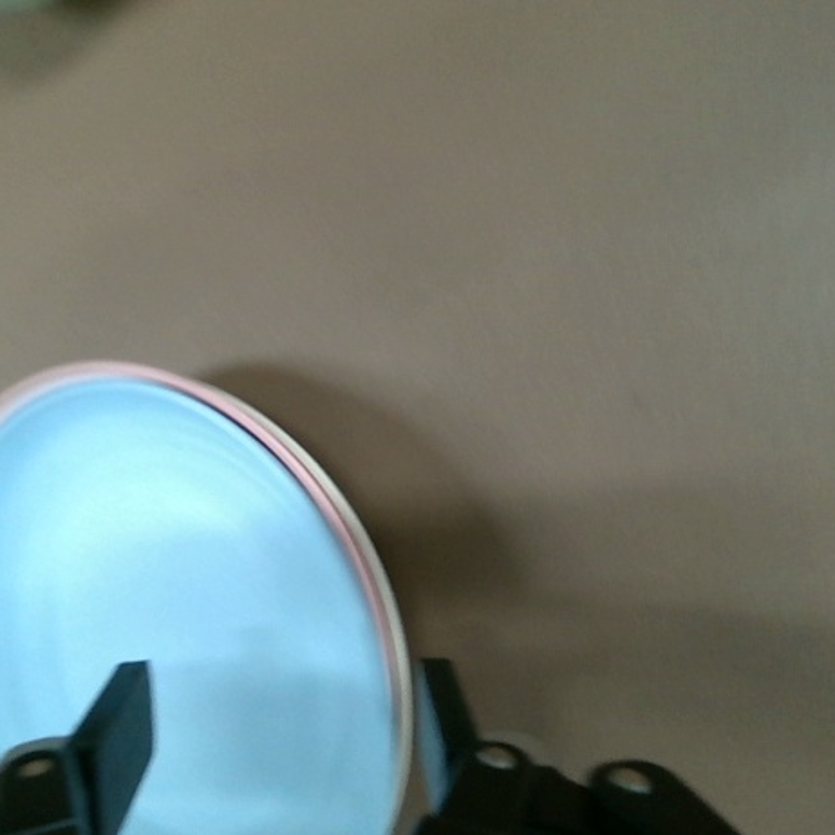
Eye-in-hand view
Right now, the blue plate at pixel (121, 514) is 4.1 in from the gripper tips.
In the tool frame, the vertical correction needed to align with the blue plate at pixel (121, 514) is 0.9 in up.
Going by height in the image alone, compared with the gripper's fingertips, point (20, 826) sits lower.
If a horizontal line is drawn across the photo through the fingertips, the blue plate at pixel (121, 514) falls above it.
